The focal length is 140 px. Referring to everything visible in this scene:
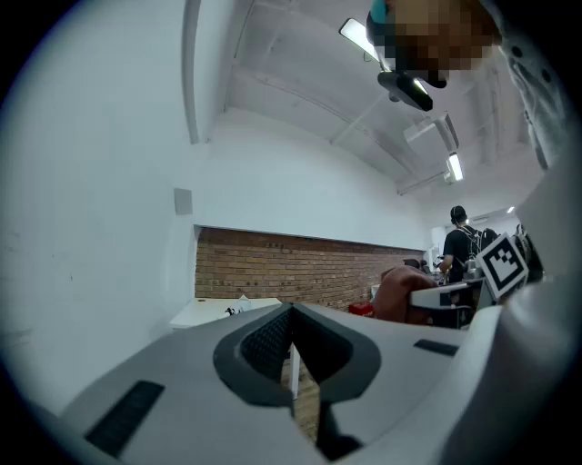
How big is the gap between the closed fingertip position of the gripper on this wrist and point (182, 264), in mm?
1269

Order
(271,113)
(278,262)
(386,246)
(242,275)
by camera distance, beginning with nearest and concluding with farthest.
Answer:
(242,275), (278,262), (271,113), (386,246)

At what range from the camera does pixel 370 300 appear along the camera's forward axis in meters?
1.91

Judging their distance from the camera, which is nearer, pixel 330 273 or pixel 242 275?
pixel 242 275

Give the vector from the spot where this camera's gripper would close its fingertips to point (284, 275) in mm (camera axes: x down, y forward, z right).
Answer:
(420, 1401, -95)

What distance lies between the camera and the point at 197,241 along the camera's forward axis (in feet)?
4.06

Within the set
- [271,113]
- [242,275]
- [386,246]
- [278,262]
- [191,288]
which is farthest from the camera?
[386,246]

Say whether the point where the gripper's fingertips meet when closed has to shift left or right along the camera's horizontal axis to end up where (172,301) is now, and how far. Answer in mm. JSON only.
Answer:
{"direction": "left", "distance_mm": 822}

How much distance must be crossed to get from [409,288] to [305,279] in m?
1.49

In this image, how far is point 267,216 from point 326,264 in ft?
3.20

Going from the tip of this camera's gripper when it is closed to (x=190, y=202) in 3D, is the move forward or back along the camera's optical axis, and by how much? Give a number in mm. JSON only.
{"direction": "forward", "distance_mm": 907}

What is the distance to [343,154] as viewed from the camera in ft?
7.46

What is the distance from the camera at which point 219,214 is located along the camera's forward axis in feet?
4.06

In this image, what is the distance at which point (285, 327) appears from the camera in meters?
0.09

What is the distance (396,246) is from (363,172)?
161.8cm

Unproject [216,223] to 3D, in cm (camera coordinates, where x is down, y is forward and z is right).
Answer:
(-9.4, 121.1, -71.1)

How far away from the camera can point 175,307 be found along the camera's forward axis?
0.71m

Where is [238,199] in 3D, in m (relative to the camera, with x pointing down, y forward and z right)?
(-0.356, 1.344, -0.548)

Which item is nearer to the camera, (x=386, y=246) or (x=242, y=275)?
(x=242, y=275)

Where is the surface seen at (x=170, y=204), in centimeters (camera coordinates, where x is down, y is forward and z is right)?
(-24.1, 91.1, -100.4)

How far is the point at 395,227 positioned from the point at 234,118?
3.46 metres

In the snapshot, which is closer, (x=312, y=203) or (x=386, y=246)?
(x=312, y=203)

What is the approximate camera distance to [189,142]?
100.4 cm

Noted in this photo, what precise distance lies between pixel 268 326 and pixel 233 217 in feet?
4.43

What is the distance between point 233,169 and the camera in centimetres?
138.4

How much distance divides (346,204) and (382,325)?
83.41 inches

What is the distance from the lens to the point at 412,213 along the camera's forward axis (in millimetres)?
3113
